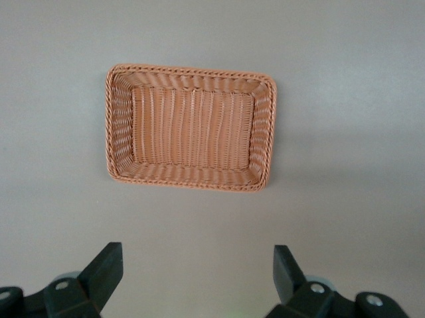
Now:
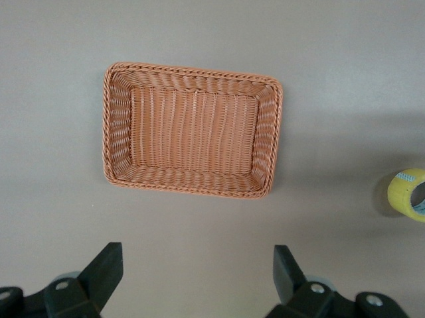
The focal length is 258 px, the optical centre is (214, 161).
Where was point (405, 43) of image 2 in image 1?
[395, 39]
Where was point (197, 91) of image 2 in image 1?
[195, 89]
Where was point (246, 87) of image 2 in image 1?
[242, 84]
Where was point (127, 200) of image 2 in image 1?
[130, 196]
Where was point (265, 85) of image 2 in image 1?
[259, 82]
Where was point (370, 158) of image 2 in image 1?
[364, 151]
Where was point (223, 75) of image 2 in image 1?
[219, 74]
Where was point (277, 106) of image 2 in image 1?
[272, 102]
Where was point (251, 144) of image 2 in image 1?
[248, 140]
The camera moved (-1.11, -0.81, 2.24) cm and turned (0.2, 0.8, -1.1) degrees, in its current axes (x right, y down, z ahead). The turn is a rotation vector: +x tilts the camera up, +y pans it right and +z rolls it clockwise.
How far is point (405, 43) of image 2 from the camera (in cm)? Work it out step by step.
In image 1: (395, 39)
Lens distortion: small
With the camera's turn undone = (395, 39) rotated by (-0.2, -0.8, 1.1) degrees = (392, 45)
Shift in x = 392 - 405 = -13 px
Pixels from centre = 392 - 214 = 178 px
Depth = (focal length · move right - pixels from centre · move ahead) / shift = (258 · (-1.11) - 178 · 2.24) / (-13) = (-286.38 - 398.72) / (-13) = -685.1 / (-13) = 52.7 cm
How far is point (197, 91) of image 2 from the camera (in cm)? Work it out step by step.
In image 1: (195, 89)
Lens distortion: small
With the camera's turn undone = (195, 89) rotated by (-0.2, -0.8, 1.1) degrees = (193, 90)
Shift in x = 193 - 197 = -4 px, too small to triangulate
Estimated depth ≈ 54.1 cm
